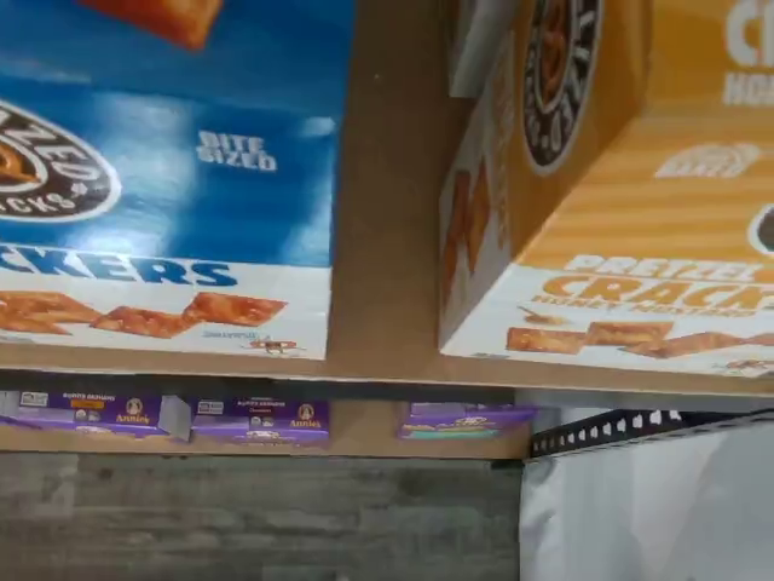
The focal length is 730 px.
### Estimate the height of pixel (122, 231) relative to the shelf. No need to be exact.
approx. 148 millimeters

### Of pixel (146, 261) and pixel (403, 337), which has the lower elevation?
pixel (403, 337)

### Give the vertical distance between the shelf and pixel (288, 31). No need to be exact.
approx. 214 millimeters

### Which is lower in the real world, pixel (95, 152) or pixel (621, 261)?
pixel (621, 261)

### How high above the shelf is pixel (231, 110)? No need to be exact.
approx. 208 millimeters

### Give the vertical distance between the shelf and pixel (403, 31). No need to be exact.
approx. 0 millimeters

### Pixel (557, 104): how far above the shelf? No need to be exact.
approx. 175 millimeters

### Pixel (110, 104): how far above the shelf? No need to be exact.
approx. 204 millimeters

